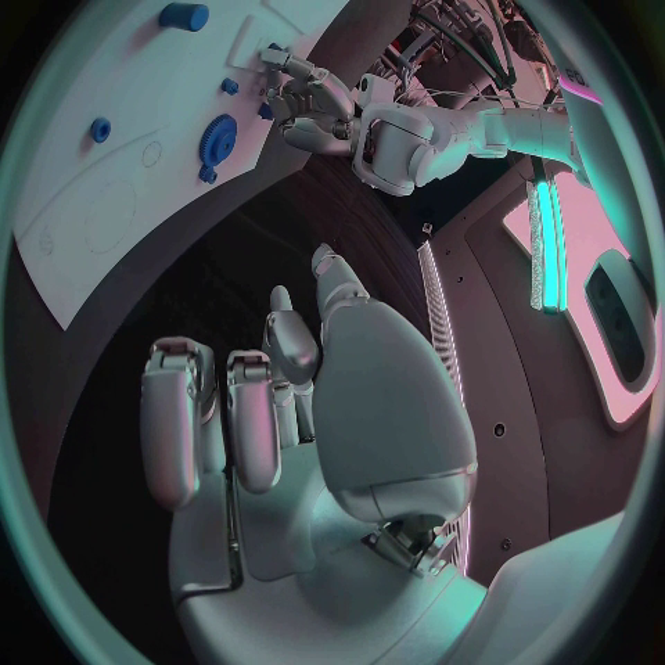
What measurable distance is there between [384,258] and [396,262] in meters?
0.28

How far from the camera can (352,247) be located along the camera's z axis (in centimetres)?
118.7

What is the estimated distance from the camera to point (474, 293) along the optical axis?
151.6cm

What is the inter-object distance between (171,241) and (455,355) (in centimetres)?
188.9

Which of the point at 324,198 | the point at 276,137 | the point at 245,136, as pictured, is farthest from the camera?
the point at 324,198

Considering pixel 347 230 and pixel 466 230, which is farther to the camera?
pixel 466 230

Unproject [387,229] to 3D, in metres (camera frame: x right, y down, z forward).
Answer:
(0.672, -0.921, 1.904)

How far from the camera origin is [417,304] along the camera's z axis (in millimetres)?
1727

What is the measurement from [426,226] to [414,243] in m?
0.28

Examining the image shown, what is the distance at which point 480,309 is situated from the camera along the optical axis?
1400 mm

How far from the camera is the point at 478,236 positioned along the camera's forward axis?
169.1cm

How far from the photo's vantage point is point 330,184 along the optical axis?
132.7 centimetres

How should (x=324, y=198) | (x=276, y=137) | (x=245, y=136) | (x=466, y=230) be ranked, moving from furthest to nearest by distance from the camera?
(x=466, y=230), (x=324, y=198), (x=276, y=137), (x=245, y=136)

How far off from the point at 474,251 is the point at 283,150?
225.0cm

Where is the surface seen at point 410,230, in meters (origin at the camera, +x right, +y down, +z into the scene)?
(1.305, -1.269, 2.580)

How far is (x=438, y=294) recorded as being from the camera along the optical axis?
192.0 centimetres

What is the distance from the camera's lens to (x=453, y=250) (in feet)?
6.49

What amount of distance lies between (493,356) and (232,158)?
178.9 centimetres

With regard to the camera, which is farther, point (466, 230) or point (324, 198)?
point (466, 230)

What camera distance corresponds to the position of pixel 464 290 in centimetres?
163.4

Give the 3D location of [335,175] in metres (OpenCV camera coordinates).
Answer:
(0.085, -1.174, 1.512)

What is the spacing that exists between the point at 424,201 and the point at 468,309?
1.56m
